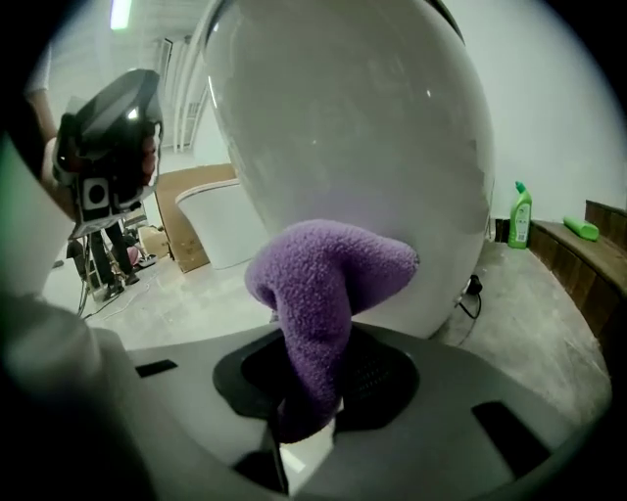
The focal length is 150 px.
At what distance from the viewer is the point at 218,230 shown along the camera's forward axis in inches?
24.50

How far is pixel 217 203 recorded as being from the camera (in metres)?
0.587

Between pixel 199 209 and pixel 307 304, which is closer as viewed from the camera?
pixel 307 304

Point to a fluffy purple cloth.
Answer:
(322, 285)

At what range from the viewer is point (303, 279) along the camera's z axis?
0.070m

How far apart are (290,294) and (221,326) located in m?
0.352

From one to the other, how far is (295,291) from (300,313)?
12mm

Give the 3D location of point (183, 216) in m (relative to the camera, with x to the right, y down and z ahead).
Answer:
(-0.798, -0.191, 0.713)

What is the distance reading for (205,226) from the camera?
59.8 centimetres

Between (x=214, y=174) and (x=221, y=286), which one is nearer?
(x=221, y=286)

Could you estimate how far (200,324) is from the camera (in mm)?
308

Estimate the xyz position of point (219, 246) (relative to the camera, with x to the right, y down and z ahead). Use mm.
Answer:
(-461, -10, 644)

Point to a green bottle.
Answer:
(521,215)

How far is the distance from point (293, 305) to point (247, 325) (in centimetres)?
30.3

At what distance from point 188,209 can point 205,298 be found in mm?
428

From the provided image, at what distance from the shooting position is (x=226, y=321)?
12.31 inches

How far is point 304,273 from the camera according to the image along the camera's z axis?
7.0cm

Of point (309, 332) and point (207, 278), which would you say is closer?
point (309, 332)

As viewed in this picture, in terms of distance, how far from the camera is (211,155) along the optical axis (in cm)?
177.4
